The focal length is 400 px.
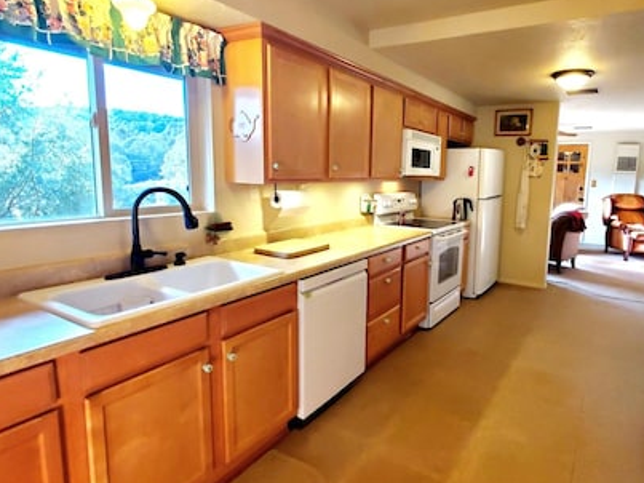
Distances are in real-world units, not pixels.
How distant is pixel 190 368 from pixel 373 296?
130 centimetres

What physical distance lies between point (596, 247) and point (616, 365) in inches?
202

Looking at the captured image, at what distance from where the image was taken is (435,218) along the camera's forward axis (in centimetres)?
413

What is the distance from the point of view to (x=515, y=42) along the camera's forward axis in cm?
240

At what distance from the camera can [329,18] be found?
2518 mm

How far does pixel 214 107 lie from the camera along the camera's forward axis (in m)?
2.27

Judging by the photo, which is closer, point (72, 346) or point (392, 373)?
point (72, 346)

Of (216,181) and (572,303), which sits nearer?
(216,181)

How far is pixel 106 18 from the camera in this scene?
68.8 inches

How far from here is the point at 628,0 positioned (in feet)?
5.89

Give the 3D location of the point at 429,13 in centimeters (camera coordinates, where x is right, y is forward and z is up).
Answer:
(70, 242, 146)

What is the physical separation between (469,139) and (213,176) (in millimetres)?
3345

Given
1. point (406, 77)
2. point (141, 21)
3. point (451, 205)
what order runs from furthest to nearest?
point (451, 205) → point (406, 77) → point (141, 21)

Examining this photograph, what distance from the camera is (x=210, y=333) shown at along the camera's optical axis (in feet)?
5.46

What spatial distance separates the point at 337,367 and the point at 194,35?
1904mm

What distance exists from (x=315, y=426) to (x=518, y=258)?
3471 mm

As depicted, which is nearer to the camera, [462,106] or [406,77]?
[406,77]

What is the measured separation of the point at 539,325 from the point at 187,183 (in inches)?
122

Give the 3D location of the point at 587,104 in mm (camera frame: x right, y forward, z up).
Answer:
(3225, 4356, 1660)

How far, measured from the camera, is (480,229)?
13.1 feet

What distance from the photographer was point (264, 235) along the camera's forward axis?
2.60 meters

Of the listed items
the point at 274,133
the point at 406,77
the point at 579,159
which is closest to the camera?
the point at 274,133

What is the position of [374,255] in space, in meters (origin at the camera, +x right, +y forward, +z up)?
(0.36, 2.57, -0.08)
